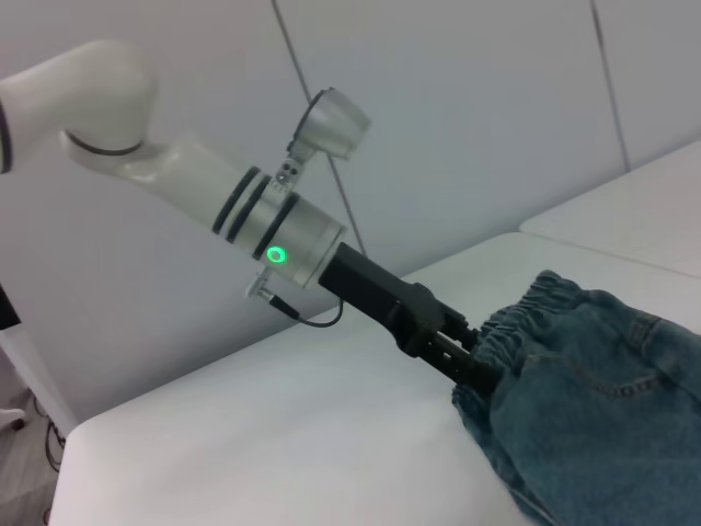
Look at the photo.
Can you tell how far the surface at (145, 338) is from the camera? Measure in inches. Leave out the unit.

32

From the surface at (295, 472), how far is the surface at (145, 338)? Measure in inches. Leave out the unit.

14

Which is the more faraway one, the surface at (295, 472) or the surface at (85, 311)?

surface at (85, 311)

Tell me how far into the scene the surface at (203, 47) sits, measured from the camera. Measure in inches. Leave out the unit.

29

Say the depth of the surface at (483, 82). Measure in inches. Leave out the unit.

33

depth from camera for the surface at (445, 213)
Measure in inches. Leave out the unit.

34

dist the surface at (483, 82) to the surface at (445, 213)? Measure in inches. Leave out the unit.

7

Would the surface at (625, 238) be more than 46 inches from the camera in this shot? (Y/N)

N

